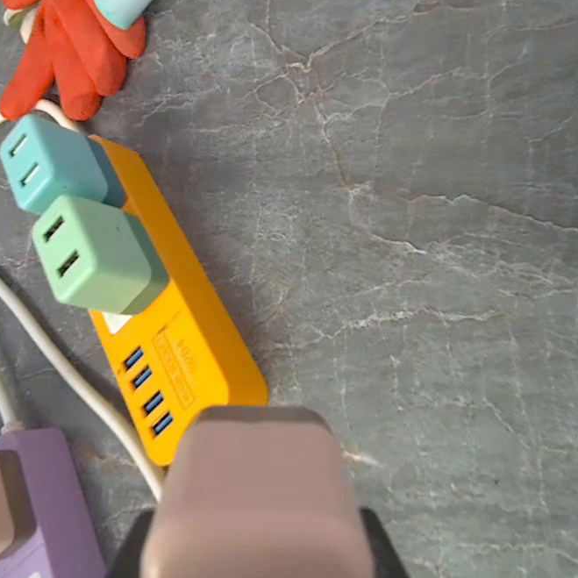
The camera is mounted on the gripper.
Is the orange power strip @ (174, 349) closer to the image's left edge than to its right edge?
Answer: Yes
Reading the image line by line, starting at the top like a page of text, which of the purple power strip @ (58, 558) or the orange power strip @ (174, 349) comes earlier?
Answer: The orange power strip
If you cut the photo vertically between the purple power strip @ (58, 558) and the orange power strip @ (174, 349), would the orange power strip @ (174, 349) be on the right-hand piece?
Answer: Yes
